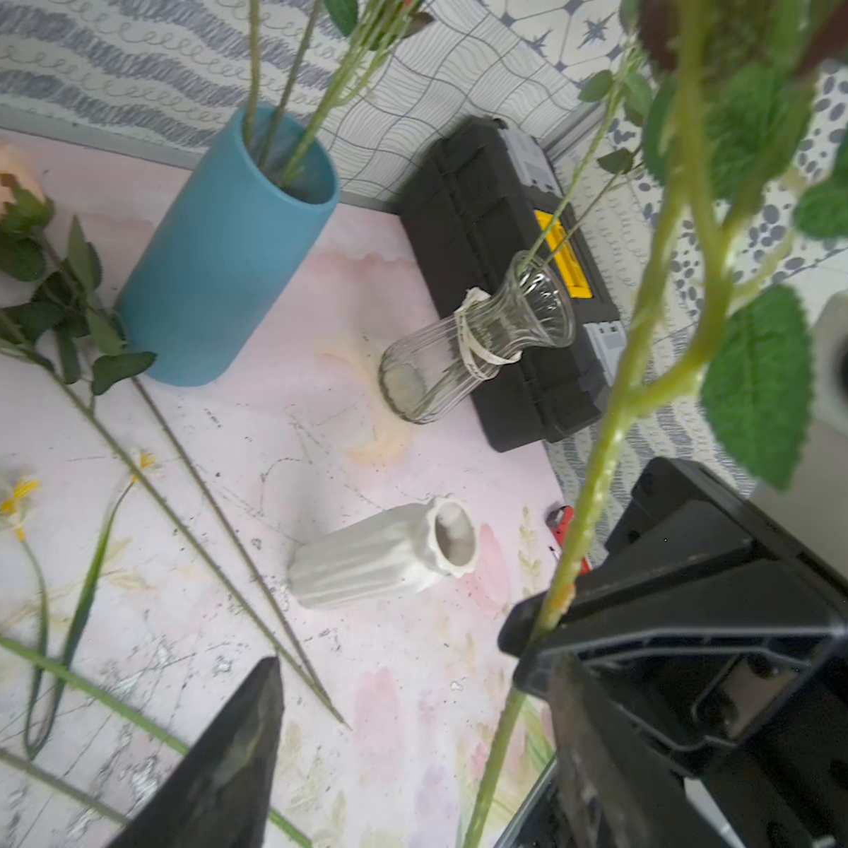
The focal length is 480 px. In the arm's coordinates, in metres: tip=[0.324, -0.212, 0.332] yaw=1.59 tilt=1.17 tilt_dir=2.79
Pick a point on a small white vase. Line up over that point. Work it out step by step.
Small white vase: at (410, 545)
Where the gripper would land: (89, 718)
Gap right in the image ≈ 0.129 m
Gap up in the image ≈ 0.091 m
Image right, in the arm's axes = (cos(yaw), sin(yaw)) = (cos(1.59), sin(1.59)) = (-0.019, 1.000)
Image up, in the arm's axes = (-sin(yaw), cos(yaw)) = (-1.000, -0.019)
Move = gap right · image right + gap up · image up = 0.129 · (-0.019, 1.000) + 0.091 · (-1.000, -0.019) = (-0.093, 0.127) m
Target = tip + move = (0.324, -0.212) + (-0.093, 0.127) = (0.231, -0.085) m
Length of the move = √((-0.093)² + 0.127²) = 0.157 m
Lined up to begin with (within 0.02 m)? 0.157 ≥ 0.02, so no
